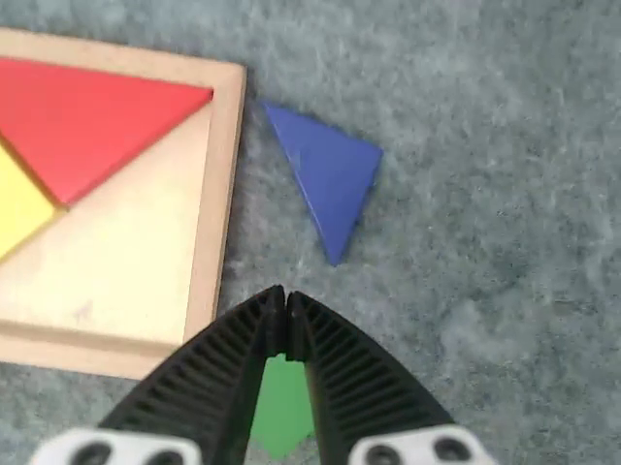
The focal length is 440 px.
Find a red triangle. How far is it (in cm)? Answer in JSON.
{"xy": [88, 116], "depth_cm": 16.0}
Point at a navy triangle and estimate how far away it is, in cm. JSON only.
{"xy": [330, 185], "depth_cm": 16.3}
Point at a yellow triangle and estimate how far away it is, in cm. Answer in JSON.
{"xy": [19, 203], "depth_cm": 16.3}
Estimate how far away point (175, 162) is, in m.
0.17
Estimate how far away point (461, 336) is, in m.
0.18
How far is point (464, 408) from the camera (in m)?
0.18
